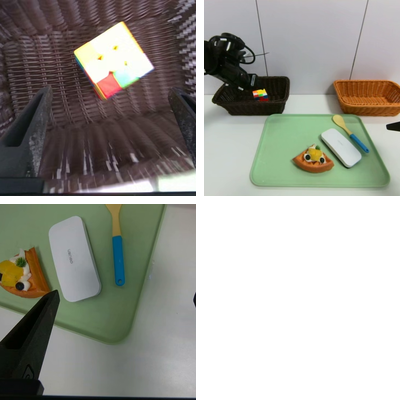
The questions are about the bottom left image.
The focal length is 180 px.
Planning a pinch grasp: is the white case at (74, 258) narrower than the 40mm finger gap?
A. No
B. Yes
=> A. No
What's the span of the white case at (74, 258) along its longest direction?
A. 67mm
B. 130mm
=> B. 130mm
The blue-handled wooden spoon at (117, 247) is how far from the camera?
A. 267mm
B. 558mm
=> A. 267mm
